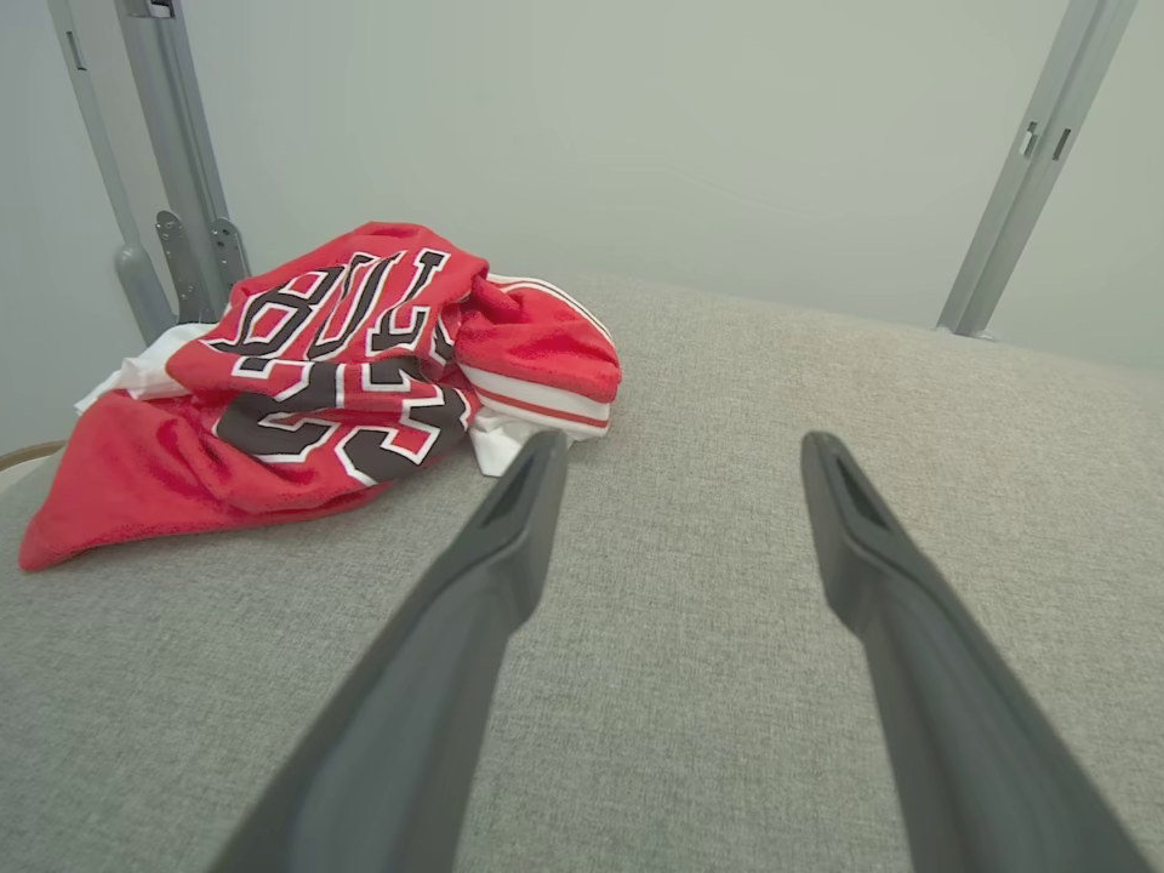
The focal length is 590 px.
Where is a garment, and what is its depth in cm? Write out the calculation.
Location: (338, 376)
Edge pixels: (74, 432), (588, 314)
Apparent size = sqrt((588 - 74)^2 + (432 - 314)^2) = 527 px
Actual size: about 19.5 cm
Depth = focal length * actual size / apparent size = 590 * 19.5 / 527 = 21.8 cm
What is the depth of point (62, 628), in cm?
17.0
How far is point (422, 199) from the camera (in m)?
0.666
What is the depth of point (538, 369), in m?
0.230
